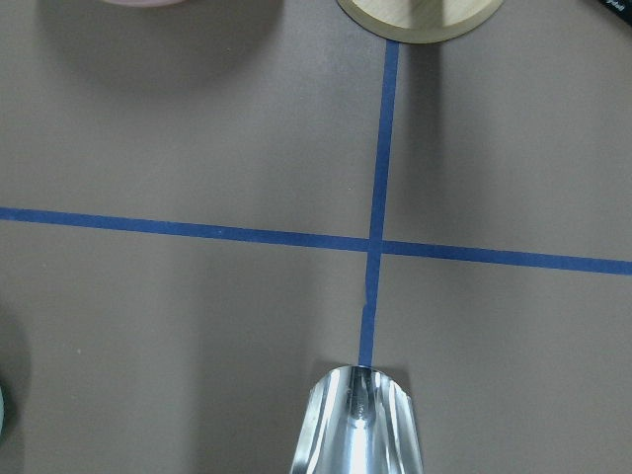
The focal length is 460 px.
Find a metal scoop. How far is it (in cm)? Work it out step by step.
Location: (358, 430)
Edges: (304, 420), (414, 420)
Apparent span = 414 − 304 = 110 px
Physical span ≈ 7.8 cm
Depth = focal length × physical span / apparent span = 460 × 7.8 / 110 = 32.6 cm
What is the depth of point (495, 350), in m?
0.336
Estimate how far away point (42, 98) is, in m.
0.369
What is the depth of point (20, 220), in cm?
36.4
